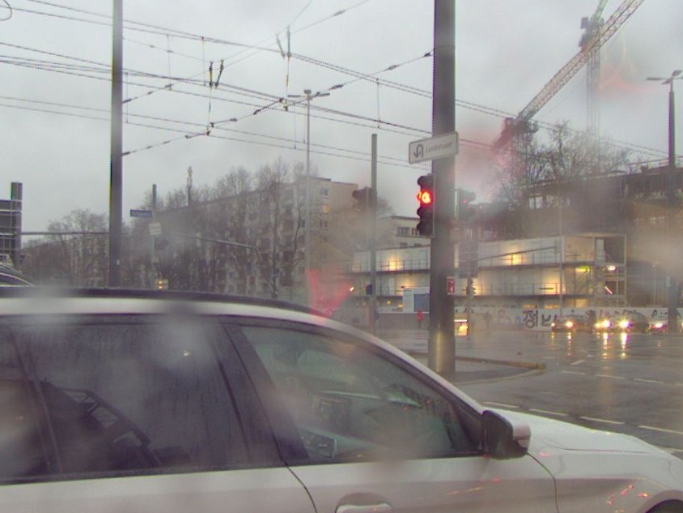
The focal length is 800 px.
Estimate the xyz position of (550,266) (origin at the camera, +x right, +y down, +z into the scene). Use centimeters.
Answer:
(1935, 95, 8025)

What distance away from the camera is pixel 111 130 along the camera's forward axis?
24702 millimetres

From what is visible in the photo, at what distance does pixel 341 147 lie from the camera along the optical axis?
1549 cm

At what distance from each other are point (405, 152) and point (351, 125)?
118 cm

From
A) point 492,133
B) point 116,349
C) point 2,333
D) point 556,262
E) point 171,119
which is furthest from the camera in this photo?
point 556,262

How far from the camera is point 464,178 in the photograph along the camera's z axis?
1513 centimetres

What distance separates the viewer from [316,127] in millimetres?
15435

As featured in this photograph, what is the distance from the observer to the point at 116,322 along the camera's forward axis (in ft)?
7.14

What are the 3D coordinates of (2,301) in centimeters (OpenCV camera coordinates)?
(-89, 11, 198)

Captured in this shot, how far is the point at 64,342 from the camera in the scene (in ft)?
6.74

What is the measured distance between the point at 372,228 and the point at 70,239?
13818mm

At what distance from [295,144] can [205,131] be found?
8.15 meters

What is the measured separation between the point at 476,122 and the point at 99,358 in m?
13.4

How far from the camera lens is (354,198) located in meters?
15.8

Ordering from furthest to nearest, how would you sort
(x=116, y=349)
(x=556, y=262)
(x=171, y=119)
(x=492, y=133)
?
(x=556, y=262), (x=171, y=119), (x=492, y=133), (x=116, y=349)

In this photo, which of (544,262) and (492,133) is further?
(544,262)

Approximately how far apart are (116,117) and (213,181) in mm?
4323

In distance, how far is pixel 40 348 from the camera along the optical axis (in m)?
2.06

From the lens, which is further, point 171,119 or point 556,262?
point 556,262

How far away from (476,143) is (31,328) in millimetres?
13583

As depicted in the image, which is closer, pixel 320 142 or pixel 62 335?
pixel 62 335

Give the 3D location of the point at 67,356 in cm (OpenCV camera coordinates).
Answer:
(-75, 26, 209)

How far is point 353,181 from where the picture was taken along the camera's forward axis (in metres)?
15.7
